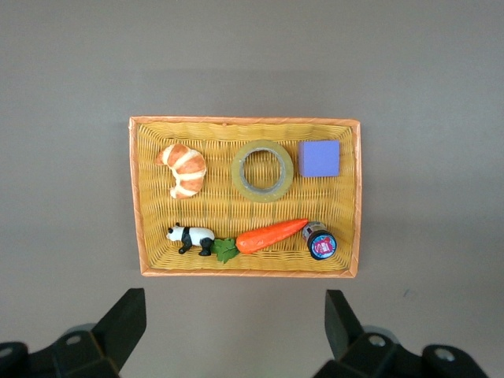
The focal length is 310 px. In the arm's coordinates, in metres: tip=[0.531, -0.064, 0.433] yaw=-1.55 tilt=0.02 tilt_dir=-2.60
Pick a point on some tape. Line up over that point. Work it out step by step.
Tape: at (257, 194)
Spot straight below the gripper: (247, 200)
Error right in the image ≈ 0.020 m
Error up in the image ≈ 0.017 m
Image right, in the arm's axes = (cos(yaw), sin(yaw)) = (cos(-1.55), sin(-1.55)) = (0.021, -1.000)
Image up, in the arm's axes = (-sin(yaw), cos(yaw)) = (1.000, 0.021)
Move = error right × image right + error up × image up = 0.020 × (0.021, -1.000) + 0.017 × (1.000, 0.021) = (0.017, -0.020) m
Goal = tip + move = (0.531, -0.064) + (0.017, -0.020) = (0.548, -0.084) m
Distance to move = √(0.017² + (-0.020)²) = 0.026 m
Lined up already (within 0.02 m)? 0.026 ≥ 0.02, so no
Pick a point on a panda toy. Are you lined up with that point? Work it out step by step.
Panda toy: at (191, 236)
Spot straight below the gripper: (247, 200)
Error right in the image ≈ -0.105 m
Error up in the image ≈ -0.062 m
Image right, in the arm's axes = (cos(yaw), sin(yaw)) = (cos(-1.55), sin(-1.55)) = (0.021, -1.000)
Image up, in the arm's axes = (-sin(yaw), cos(yaw)) = (1.000, 0.021)
Move = error right × image right + error up × image up = -0.105 × (0.021, -1.000) + (-0.062) × (1.000, 0.021) = (-0.064, 0.104) m
Goal = tip + move = (0.531, -0.064) + (-0.064, 0.104) = (0.467, 0.040) m
Distance to move = √((-0.064)² + 0.104²) = 0.122 m
Lined up (within 0.02 m)? 0.122 ≥ 0.02, so no
